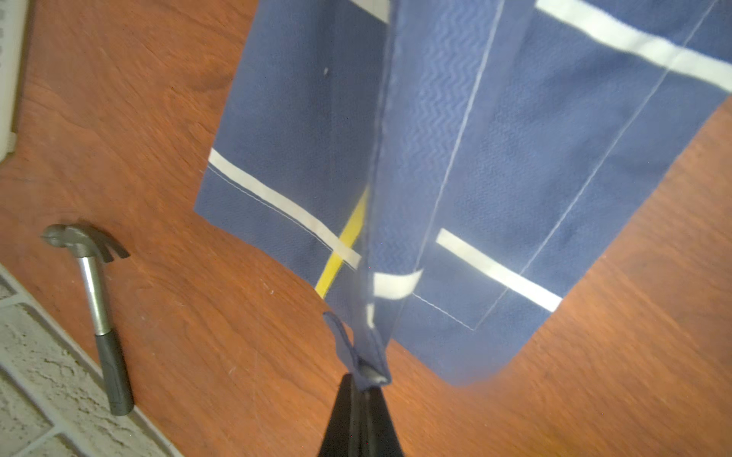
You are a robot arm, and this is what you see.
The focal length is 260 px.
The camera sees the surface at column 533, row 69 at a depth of 9.7cm.
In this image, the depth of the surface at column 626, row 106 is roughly 9.8cm.
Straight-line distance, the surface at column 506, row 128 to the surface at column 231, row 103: 14.5cm.
